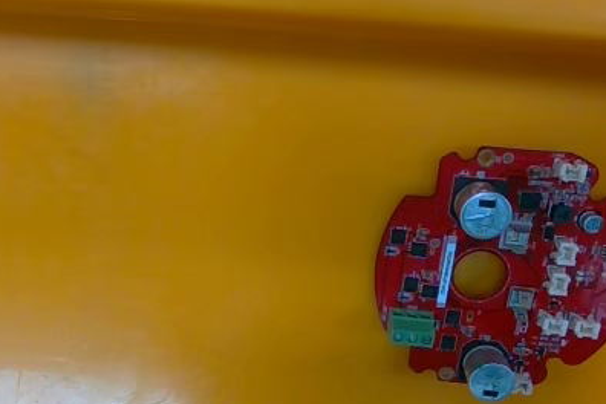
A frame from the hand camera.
Question: What is the longest dimension of the metal cylinder near column 487, row 374?
1. 10 mm
2. 21 mm
Answer: 2

Question: Tell me the distance from the camera to the metal cylinder near column 487, row 374.
1. 214 mm
2. 452 mm
3. 311 mm
Answer: 1

Question: How wide do my fingers need to spread to hold the metal cylinder near column 487, row 374?
Answer: 15 mm.

Question: How far into the scene is the circuit board near column 565, row 279, counting from the camera?
1. 207 mm
2. 98 mm
3. 434 mm
4. 911 mm
Answer: 1

Question: Give an estimate of the distance between the circuit board near column 565, row 279 and the metal cylinder near column 487, row 374.
1. 28 mm
2. 18 mm
3. 42 mm
Answer: 3

